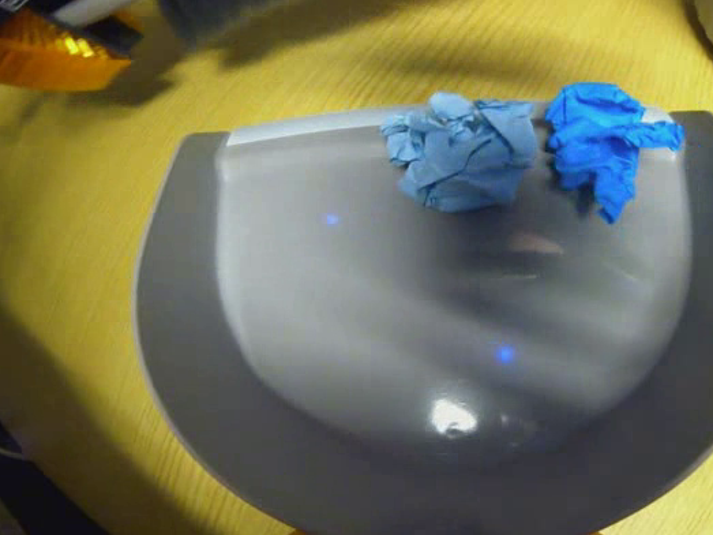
Operator: How much distance separates the camera from the spot at pixel (456,163)? Give it in mm.
Robot: 147
Operator: i need the depth for the spot at pixel (635,228)
Give it in mm.
Robot: 134
Operator: What is the depth value of the spot at pixel (104,329)? Give it in mm.
Robot: 199
Operator: From this vantage point, how far off is the spot at pixel (701,56)? Give it in mm.
Robot: 151
Operator: Would you say the spot at pixel (220,216) sits under 250 mm away from the camera? True or false?
Robot: true
